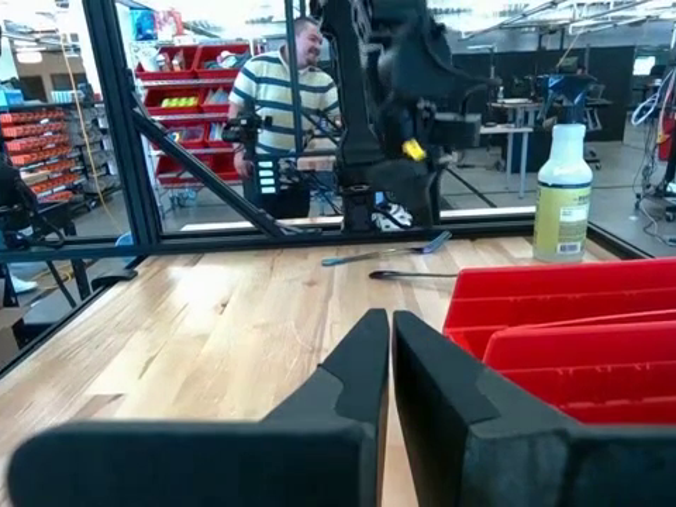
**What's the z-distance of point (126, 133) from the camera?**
Close to 71.1 cm.

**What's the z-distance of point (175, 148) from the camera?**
Close to 72.0 cm.

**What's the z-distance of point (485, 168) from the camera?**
Close to 514.6 cm.

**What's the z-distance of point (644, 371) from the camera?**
Close to 27.4 cm.

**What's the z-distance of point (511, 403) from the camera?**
Close to 6.4 cm.

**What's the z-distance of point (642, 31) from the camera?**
Close to 464.4 cm.

